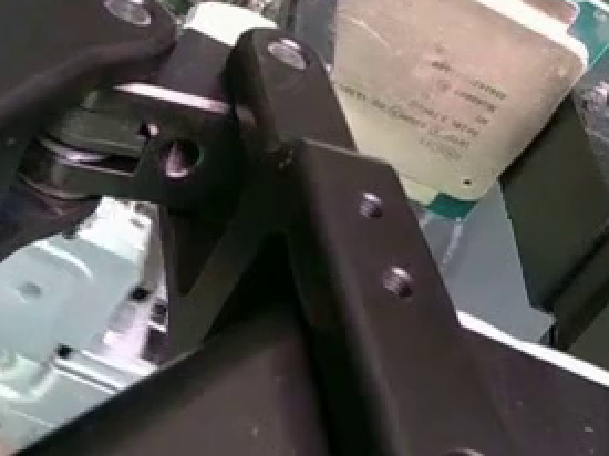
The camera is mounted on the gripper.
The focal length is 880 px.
Query: what is distance between point 138,171 and point 158,448
Options: 2.3 cm | 1.1 cm | 4.8 cm | 10.1 cm
Result: 4.8 cm
Query: Need to know if point 156,326 is further from the camera than point 501,377.
Options: Yes | No
Result: Yes
Query: i need the depth for point 592,162
Options: 3.9 cm | 7.3 cm | 2.1 cm | 13.7 cm
Result: 13.7 cm
Query: Relative to the camera, is point 138,171 farther off than point 158,448?
Options: No | Yes
Result: Yes
Query: How far away does point 136,306 sit from the point where this was shot?
Options: 31.0 cm | 14.3 cm
Result: 31.0 cm
